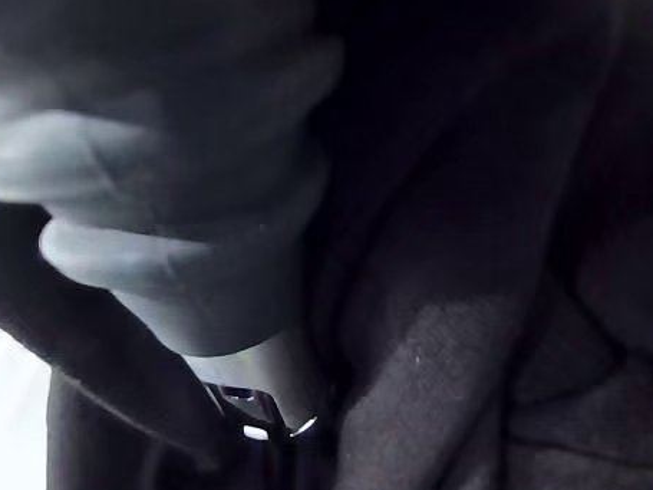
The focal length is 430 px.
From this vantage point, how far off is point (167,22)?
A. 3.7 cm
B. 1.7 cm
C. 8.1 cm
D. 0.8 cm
C.
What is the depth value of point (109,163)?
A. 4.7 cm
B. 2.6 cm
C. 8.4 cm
C.
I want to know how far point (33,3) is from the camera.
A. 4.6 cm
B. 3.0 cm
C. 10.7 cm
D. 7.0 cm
D.
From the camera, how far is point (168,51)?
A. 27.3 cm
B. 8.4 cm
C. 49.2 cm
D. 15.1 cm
B.
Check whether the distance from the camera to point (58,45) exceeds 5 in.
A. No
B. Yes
A.
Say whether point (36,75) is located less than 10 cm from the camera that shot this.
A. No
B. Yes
B.
